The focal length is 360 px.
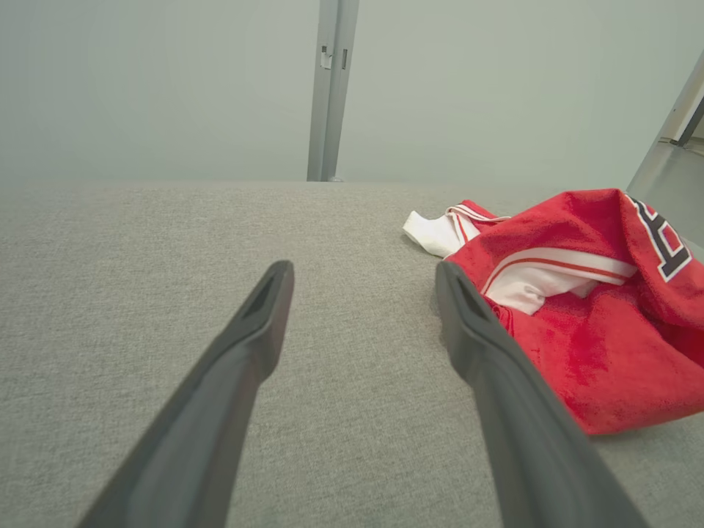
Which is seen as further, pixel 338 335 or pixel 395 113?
pixel 395 113

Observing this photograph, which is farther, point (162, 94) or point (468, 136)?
point (468, 136)

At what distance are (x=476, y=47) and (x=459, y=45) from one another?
0.136 feet

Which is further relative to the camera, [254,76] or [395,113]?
[395,113]

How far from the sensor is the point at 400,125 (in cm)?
78.4

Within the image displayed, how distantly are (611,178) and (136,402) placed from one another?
1.295 metres

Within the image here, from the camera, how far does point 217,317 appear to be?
0.796 feet

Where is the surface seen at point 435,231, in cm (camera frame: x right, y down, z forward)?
(8.2, -3.2, 35.3)

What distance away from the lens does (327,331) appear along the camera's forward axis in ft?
0.812

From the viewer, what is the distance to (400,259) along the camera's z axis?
1.080 feet

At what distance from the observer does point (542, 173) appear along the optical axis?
97.6 centimetres

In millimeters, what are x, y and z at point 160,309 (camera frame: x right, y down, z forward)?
(-128, 31, 240)

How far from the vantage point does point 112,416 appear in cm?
18.2

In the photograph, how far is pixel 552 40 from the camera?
764 mm

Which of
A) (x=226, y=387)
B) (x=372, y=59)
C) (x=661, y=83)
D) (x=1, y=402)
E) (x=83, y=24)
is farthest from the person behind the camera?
(x=661, y=83)

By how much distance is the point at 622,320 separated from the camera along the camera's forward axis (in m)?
0.237

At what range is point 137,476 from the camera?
5.4 cm

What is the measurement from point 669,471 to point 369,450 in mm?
193

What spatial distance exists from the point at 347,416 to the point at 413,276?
14.3 cm

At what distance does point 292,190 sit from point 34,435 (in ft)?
1.075

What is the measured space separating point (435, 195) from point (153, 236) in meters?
0.342

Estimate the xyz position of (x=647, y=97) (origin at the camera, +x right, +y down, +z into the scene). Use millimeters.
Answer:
(795, -448, 922)

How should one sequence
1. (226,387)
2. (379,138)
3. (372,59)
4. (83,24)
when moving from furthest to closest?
(379,138) → (372,59) → (83,24) → (226,387)
